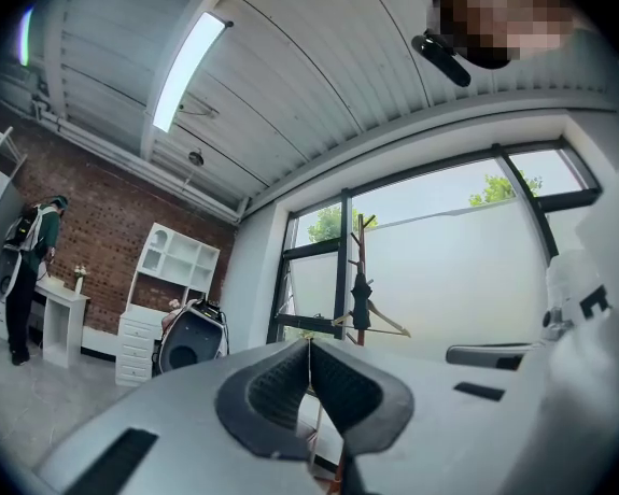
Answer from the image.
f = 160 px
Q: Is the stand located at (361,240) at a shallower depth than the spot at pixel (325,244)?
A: Yes
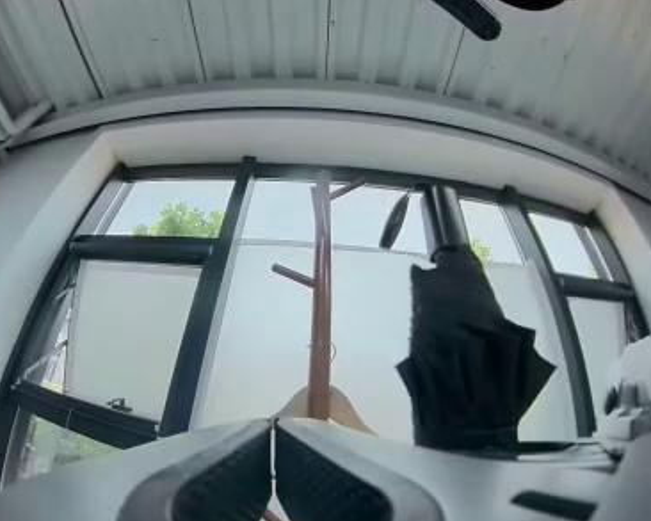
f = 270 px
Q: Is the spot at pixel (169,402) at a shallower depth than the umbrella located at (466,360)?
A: No
